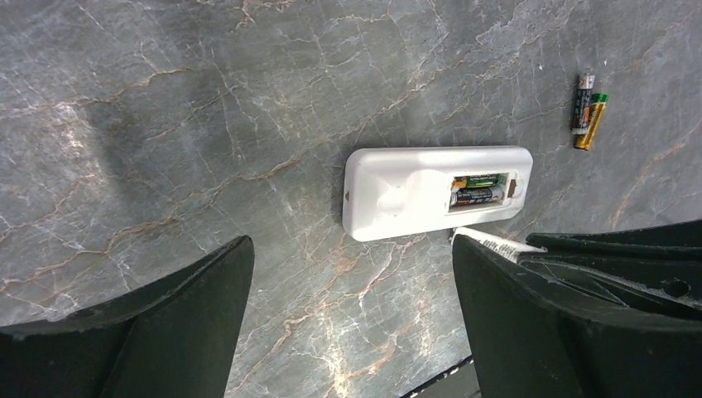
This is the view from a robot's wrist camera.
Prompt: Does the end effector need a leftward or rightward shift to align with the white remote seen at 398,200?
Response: right

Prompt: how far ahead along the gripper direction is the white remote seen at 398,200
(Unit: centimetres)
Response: 3.9

